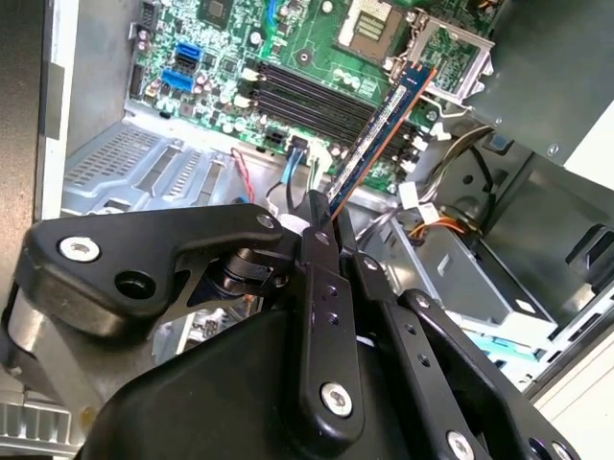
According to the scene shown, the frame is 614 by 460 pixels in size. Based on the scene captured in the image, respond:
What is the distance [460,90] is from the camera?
0.956 feet

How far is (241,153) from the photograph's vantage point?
325mm

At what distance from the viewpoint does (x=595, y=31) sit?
206 millimetres

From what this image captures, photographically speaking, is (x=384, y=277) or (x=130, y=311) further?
(x=384, y=277)

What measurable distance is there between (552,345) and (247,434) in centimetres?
27.8

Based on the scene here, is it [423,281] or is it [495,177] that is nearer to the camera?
[423,281]

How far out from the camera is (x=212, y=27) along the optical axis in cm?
27.9

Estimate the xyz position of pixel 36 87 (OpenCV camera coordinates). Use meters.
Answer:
(-0.107, -0.056, 0.149)

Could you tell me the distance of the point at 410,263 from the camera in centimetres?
29.5

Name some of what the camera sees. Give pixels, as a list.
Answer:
- ram (378, 134)

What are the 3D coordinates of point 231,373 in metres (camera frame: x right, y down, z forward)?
(-0.013, 0.026, 0.068)

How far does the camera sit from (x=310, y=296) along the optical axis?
88mm

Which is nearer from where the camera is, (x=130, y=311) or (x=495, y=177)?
(x=130, y=311)

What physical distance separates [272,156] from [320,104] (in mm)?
65

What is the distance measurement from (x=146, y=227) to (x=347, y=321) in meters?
0.05

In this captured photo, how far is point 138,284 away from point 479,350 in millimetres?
88

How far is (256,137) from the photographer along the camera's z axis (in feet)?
1.06

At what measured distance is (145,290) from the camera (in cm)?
7.1
